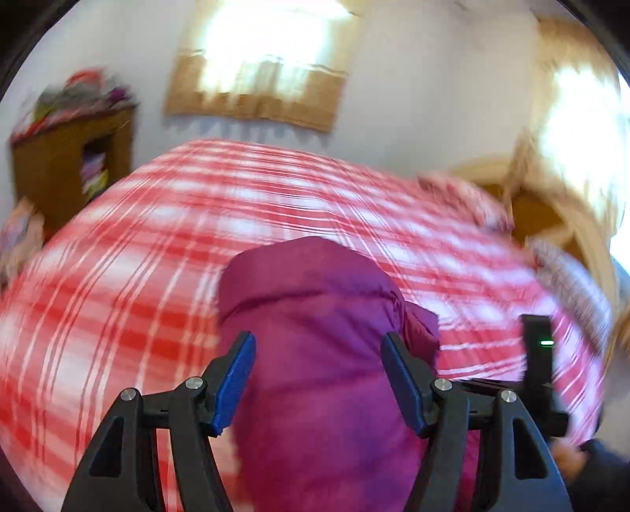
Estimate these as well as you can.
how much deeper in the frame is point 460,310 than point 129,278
Relative to the camera, point 460,310 is deeper than point 129,278 by 6.1 inches.

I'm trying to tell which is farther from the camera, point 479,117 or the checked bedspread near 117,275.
Measured from the camera, the farther of point 479,117 and the checked bedspread near 117,275 is point 479,117.

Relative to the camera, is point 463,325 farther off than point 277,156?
No.

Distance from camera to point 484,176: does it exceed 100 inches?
No.

